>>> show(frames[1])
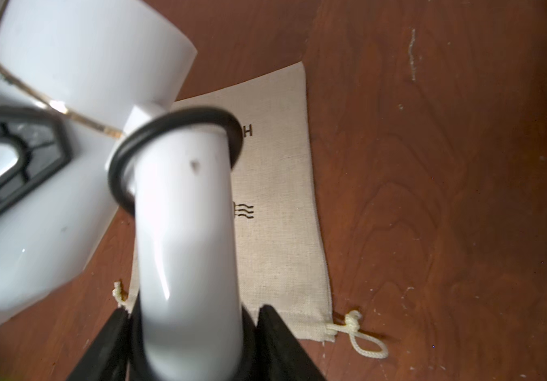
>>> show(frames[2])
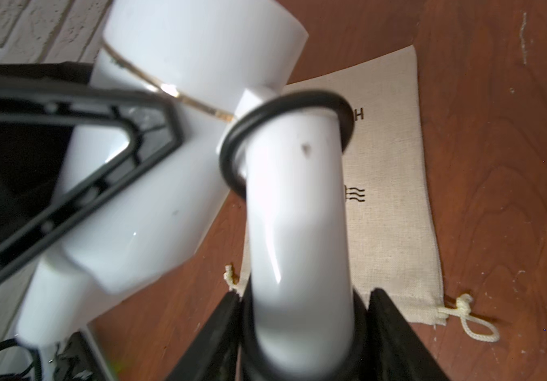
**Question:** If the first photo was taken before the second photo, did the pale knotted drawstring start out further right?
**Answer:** no

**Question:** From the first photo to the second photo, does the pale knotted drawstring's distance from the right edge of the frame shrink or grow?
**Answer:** shrink

